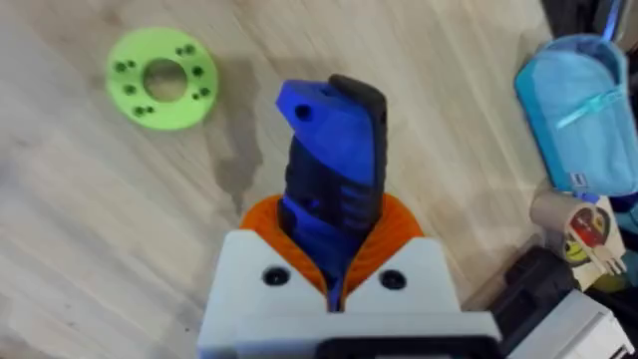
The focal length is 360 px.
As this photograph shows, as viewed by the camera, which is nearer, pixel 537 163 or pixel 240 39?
pixel 240 39

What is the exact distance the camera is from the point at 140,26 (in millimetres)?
317

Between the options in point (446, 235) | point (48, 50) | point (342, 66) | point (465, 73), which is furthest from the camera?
point (446, 235)

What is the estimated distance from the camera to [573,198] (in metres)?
0.518

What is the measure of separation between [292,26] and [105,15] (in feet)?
0.535

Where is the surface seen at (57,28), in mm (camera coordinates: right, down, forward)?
(-218, -119, 298)

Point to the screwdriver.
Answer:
(334, 160)

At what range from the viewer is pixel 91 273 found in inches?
14.22

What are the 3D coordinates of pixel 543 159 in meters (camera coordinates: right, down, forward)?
(0.323, -0.022, 0.535)

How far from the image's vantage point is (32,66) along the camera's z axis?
0.980 feet

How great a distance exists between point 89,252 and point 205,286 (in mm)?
121

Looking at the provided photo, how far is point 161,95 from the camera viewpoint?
1.092 feet

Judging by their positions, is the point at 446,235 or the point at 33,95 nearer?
the point at 33,95

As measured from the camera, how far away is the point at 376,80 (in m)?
0.407

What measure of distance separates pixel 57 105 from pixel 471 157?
1.510 ft

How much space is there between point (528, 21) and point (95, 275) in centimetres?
57.5

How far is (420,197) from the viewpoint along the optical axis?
0.476 m

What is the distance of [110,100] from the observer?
32.4cm
